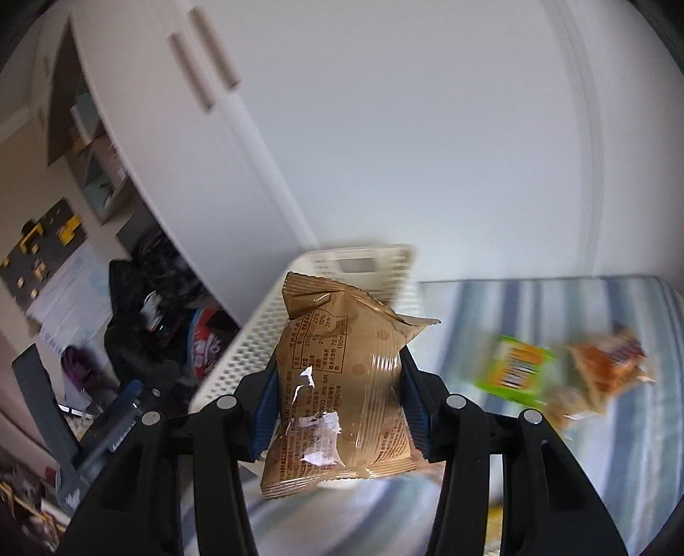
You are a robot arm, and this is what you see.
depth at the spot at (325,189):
0.35 m
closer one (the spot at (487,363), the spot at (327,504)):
The spot at (327,504)
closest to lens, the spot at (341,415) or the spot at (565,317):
The spot at (341,415)
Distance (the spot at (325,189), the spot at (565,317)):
0.35 m
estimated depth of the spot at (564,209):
0.22 m
